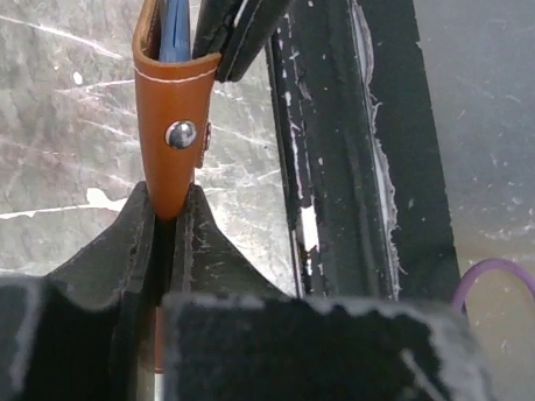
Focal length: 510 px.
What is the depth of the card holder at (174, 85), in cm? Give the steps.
Actual size ≈ 1.5 cm
Edges: (136, 96), (210, 91)
Size in the image = √((210 - 136)² + (96 - 91)²) = 74 px
Distance = focal length × actual size / size in the image = 510 × 1.5 / 74 = 10.3 cm
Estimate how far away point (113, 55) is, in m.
0.342
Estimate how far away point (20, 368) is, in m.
0.031
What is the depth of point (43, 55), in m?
0.332
